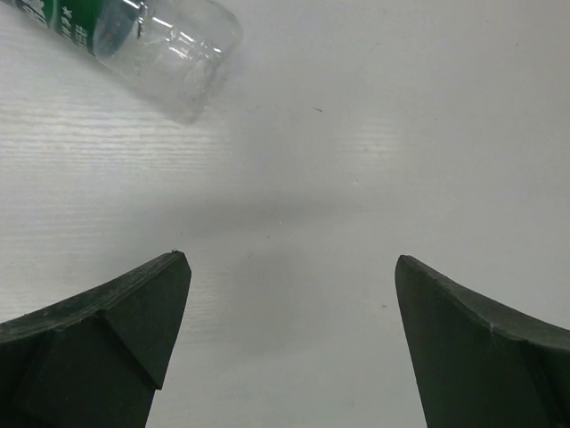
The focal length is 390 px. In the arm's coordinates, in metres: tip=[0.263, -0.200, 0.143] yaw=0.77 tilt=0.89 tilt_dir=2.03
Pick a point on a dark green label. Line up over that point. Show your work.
Dark green label: pixel (78, 26)
Going straight down, the gripper lands at: (231, 231)
Error right in the picture ≈ -0.085 m
Error up in the picture ≈ 0.110 m
Picture right, in the arm's axes = (cos(yaw), sin(yaw)) = (cos(0.77), sin(0.77)) = (0.718, 0.696)
Picture up, in the arm's axes = (-sin(yaw), cos(yaw)) = (-0.696, 0.718)
Move = error right * picture right + error up * picture up = -0.085 * (0.718, 0.696) + 0.110 * (-0.696, 0.718) = (-0.138, 0.020) m
Target = tip + move = (0.263, -0.200) + (-0.138, 0.020) = (0.125, -0.180) m
Distance to move = sqrt((-0.138)^2 + 0.020^2) = 0.139 m
Lined up to begin with (within 0.02 m)? 0.139 >= 0.02, so no
